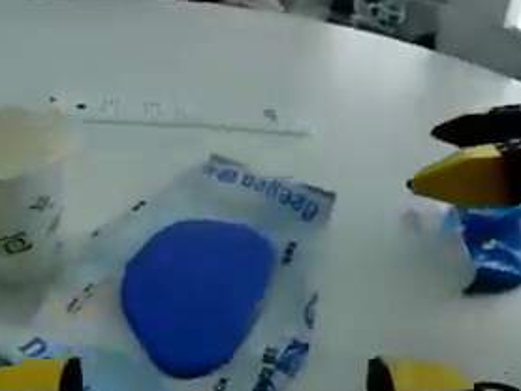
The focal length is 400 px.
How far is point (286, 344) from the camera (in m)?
0.20
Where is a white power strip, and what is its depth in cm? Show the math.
Pixel: (143, 111)
Opposite edges: (56, 106), (299, 122)
Size in pixels = √((299 - 56)² + (122 - 106)²) = 244 px
Actual size ≈ 24.2 cm
Distance from the camera = focal length · actual size / size in pixels = 400 · 24.2 / 244 = 39.7 cm
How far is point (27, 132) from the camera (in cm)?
20.4
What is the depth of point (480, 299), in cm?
23.7
